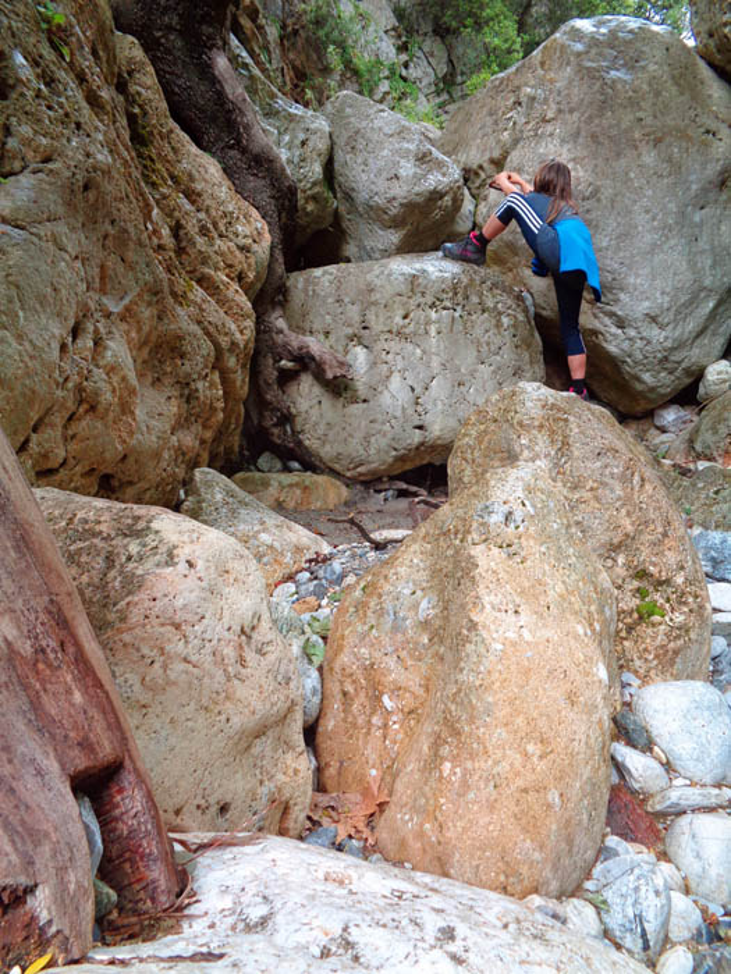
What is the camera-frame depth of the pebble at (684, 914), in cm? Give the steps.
Opposite edges: (679, 892), (679, 943)
Actual span parallel to the image plane ≈ 14.7 cm
Span in pixels = 943 − 892 = 51 px
Focal length ≈ 610 px
Depth = focal length × actual span ÷ span in pixels = 610 × 14.7 ÷ 51 = 175.8 cm
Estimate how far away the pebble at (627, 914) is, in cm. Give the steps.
Opposite edges: (634, 854), (634, 957)
Actual span parallel to the image plane ≈ 28.7 cm
Span in pixels = 957 − 854 = 103 px
Depth = focal length × actual span ÷ span in pixels = 610 × 28.7 ÷ 103 = 170.0 cm
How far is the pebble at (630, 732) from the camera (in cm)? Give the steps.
Opposite edges: (617, 712), (649, 750)
Actual span parallel to the image plane ≈ 18.6 cm
Span in pixels = √((649 − 617)² + (750 − 712)²) = 50 px
Depth = focal length × actual span ÷ span in pixels = 610 × 18.6 ÷ 50 = 226.9 cm
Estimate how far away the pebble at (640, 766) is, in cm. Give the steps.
Opposite edges: (621, 742), (655, 794)
Actual span parallel to the image plane ≈ 21.9 cm
Span in pixels = √((655 − 621)² + (794 − 742)²) = 62 px
Depth = focal length × actual span ÷ span in pixels = 610 × 21.9 ÷ 62 = 215.5 cm
